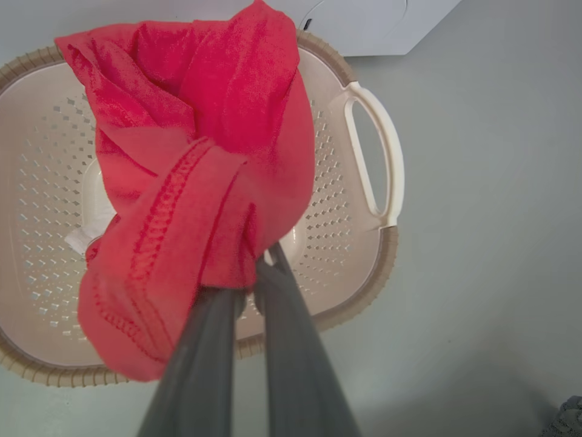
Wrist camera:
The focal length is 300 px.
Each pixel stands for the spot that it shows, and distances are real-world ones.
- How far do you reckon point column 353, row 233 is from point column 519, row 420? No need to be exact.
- 38 centimeters.
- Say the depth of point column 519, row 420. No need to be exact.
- 42 centimeters.
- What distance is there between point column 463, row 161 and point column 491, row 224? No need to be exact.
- 9 centimeters.
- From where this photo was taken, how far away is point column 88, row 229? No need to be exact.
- 29 centimeters.
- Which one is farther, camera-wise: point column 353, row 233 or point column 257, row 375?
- Point column 257, row 375.
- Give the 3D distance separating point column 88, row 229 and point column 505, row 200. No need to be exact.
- 53 centimeters.
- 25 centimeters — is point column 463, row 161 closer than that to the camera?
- Nope.
